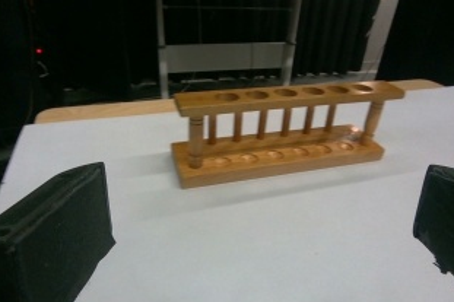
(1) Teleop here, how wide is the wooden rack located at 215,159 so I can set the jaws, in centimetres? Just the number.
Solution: 9.1
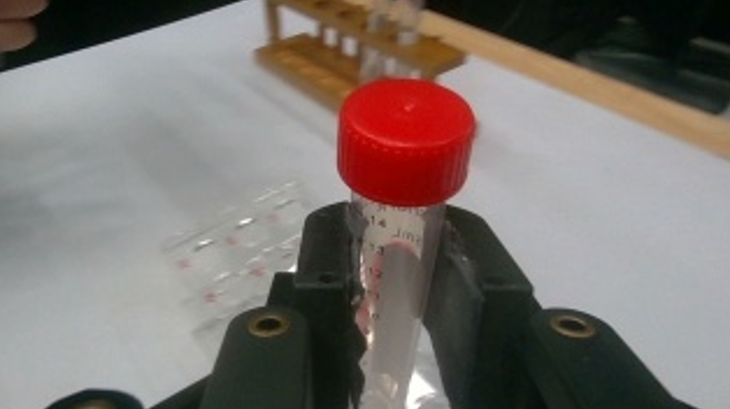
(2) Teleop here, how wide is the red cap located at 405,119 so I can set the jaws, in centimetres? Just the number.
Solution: 1.6
